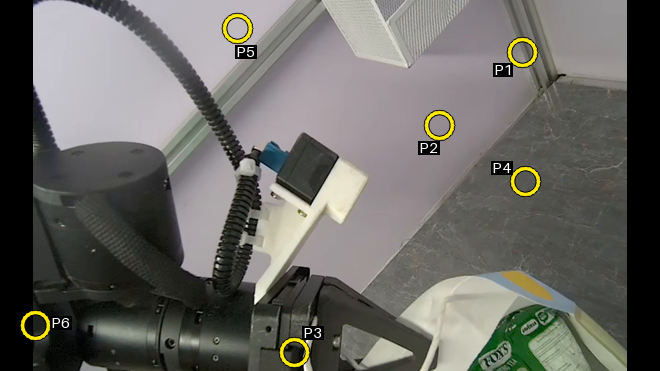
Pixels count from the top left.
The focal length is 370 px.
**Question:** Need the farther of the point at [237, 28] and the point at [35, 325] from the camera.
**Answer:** the point at [237, 28]

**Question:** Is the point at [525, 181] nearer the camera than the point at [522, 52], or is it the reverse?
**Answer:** the point at [525, 181]

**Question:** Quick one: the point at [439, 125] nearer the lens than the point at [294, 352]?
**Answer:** no

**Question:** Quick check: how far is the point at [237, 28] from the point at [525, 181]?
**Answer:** around 480 millimetres

